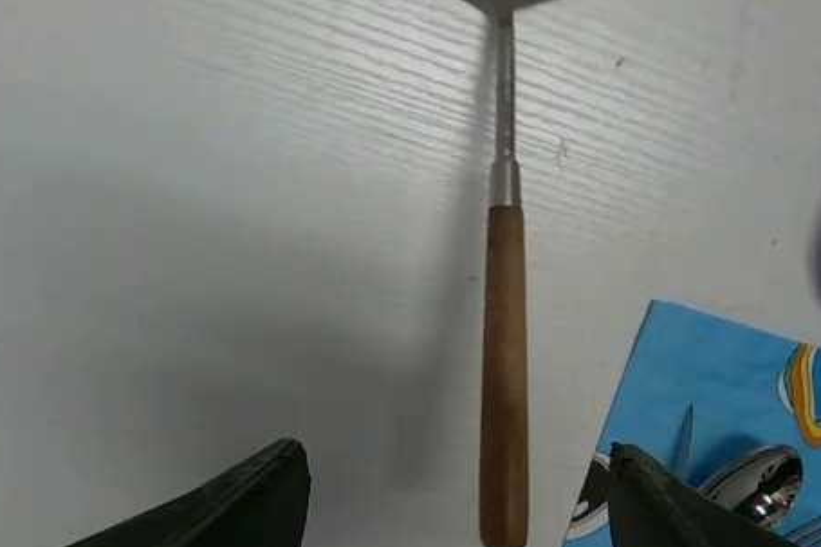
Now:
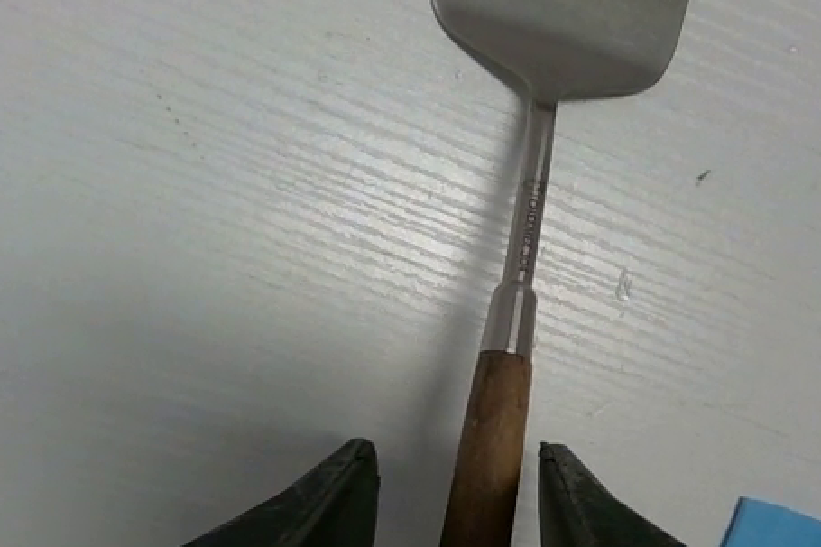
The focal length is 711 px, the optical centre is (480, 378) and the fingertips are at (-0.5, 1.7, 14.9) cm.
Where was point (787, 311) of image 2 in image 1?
[685, 162]
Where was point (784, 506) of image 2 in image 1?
[684, 305]
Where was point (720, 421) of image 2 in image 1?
[635, 245]
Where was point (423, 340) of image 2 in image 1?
[427, 198]
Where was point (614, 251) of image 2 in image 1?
[554, 124]
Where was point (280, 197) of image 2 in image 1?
[314, 99]
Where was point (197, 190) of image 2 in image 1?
[255, 97]
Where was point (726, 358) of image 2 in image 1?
[639, 199]
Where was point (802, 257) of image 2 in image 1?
[696, 120]
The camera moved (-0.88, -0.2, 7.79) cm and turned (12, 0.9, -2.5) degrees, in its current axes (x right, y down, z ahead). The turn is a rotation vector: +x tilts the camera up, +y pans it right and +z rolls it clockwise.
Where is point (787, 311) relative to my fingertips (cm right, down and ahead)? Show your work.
In image 1: (685, 162)
Lens distortion: small
Corrected for the turn = (685, 162) rotated by (-12, -0.9, 2.5) degrees = (671, 326)
Parallax in x = 671 − 787 = -116 px
Pixels from centre = 671 − 480 = 191 px
Depth = (focal length × move right − pixels from centre × move ahead) ÷ parallax = (711 × (-0.88) − 191 × 7.79) ÷ (-116) = (-625.68 − 1487.89) ÷ (-116) = -2113.57 ÷ (-116) = 18.2 cm
Right of the camera = (x − centre x) × depth ÷ focal length = (787 − 480) × 18.2 ÷ 711 = 7.9 cm
Down from the camera = (y − centre y) × depth ÷ focal length = (311 − 378) × 18.2 ÷ 711 = -1.7 cm
Offset = (right, down, depth) − fingertips = (7.9, -1.7, 18.2) − (-0.5, 1.7, 14.9) = (8.4, -3.4, 3.3) cm
If I closed now, would that point be between the fingertips? no
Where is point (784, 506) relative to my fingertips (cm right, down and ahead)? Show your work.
In image 1: (684, 305)
Lens distortion: small
Corrected for the turn = (684, 305) rotated by (-12, -0.9, 2.5) degrees = (672, 463)
Parallax in x = 672 − 784 = -112 px
Pixels from centre = 672 − 480 = 192 px
Depth = (focal length × move right − pixels from centre × move ahead) ÷ parallax = (711 × (-0.88) − 192 × 7.79) ÷ (-112) = (-625.68 − 1495.68) ÷ (-112) = -2121.36 ÷ (-112) = 18.9 cm
Right of the camera = (x − centre x) × depth ÷ focal length = (784 − 480) × 18.9 ÷ 711 = 8.1 cm
Down from the camera = (y − centre y) × depth ÷ focal length = (506 − 378) × 18.9 ÷ 711 = 3.4 cm
Offset = (right, down, depth) − fingertips = (8.1, 3.4, 18.9) − (-0.5, 1.7, 14.9) = (8.6, 1.7, 4.0) cm
If I closed now, would that point be between the fingertips? no
